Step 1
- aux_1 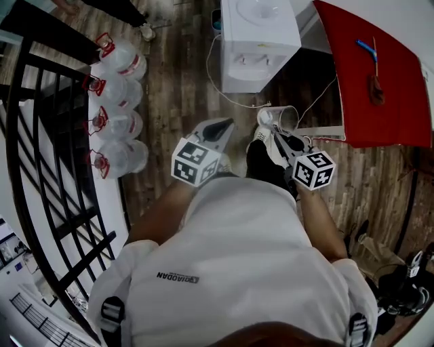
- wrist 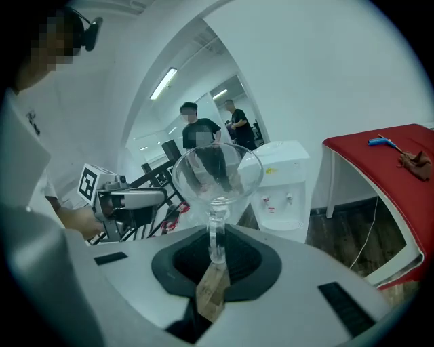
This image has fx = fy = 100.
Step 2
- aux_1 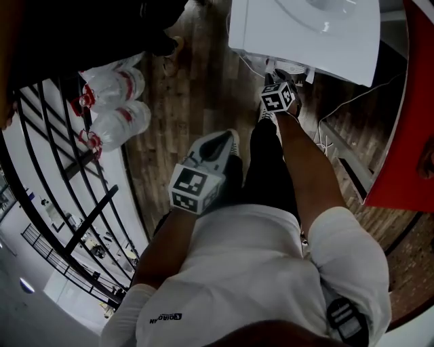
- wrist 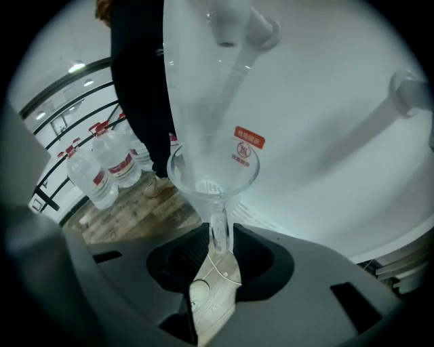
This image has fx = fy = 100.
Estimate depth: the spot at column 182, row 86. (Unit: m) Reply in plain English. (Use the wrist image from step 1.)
Around 2.45m.
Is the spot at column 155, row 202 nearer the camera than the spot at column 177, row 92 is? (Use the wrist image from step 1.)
Yes.
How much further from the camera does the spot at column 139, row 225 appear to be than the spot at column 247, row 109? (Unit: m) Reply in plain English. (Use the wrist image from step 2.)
0.44m.
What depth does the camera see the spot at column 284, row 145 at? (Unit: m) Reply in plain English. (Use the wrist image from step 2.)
Roughly 0.07m.
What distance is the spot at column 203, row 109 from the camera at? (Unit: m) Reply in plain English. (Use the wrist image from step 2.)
Close to 0.09m.
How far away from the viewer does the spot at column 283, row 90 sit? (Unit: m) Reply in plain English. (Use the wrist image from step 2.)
Looks like 0.05m.
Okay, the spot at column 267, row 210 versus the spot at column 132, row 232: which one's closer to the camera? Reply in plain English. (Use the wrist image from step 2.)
That's the spot at column 267, row 210.
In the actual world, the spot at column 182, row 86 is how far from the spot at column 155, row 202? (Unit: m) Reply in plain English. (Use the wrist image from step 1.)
My estimate is 3.67m.
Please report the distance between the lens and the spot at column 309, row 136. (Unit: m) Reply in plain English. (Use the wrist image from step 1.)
Its depth is about 0.54m.
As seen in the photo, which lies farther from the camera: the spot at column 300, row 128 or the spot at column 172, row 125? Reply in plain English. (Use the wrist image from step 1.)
I'd go with the spot at column 172, row 125.
